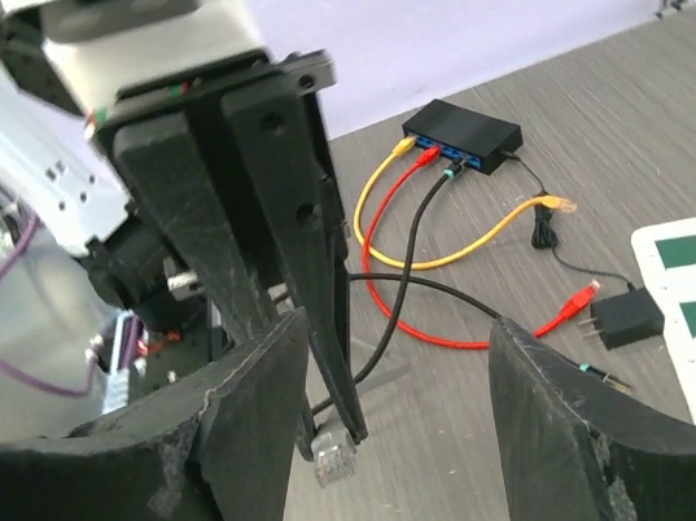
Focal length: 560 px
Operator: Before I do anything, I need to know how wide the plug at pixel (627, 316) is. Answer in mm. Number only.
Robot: 52
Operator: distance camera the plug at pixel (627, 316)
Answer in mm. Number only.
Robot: 452
